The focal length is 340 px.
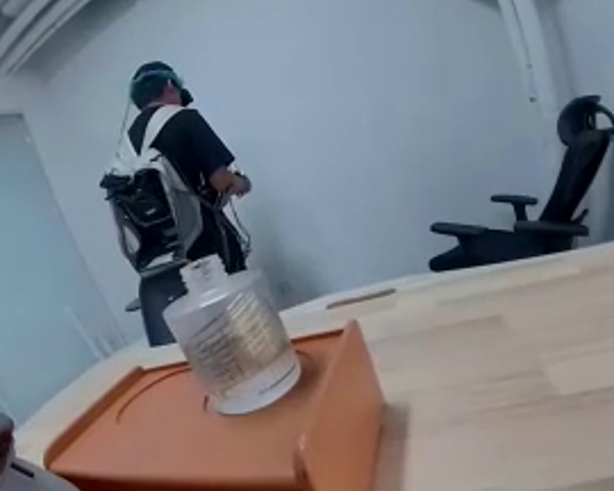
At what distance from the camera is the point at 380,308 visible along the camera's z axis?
1.548 feet

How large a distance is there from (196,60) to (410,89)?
125.6 cm

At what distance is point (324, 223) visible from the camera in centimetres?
207.9

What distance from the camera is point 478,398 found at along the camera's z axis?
0.724ft

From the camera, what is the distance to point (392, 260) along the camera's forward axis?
2.029 metres

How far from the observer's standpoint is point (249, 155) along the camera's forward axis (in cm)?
211.0

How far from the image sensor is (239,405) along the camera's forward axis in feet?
0.636

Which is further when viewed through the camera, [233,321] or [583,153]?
[583,153]

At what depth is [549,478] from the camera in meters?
0.133

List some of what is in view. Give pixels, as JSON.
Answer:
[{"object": "person", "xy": [167, 169]}]

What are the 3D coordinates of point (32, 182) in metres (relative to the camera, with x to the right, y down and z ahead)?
(-1.943, -0.558, 2.221)

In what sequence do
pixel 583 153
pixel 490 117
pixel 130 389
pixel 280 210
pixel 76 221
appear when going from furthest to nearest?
pixel 76 221
pixel 280 210
pixel 490 117
pixel 583 153
pixel 130 389

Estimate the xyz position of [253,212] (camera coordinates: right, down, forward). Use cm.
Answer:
(-32.3, -20.4, 215.1)

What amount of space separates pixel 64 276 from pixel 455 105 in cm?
270.4

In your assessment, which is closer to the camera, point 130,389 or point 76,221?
point 130,389

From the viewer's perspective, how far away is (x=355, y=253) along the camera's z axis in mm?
2070

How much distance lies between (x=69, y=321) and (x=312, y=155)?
1.962 metres

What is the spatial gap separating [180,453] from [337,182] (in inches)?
75.91
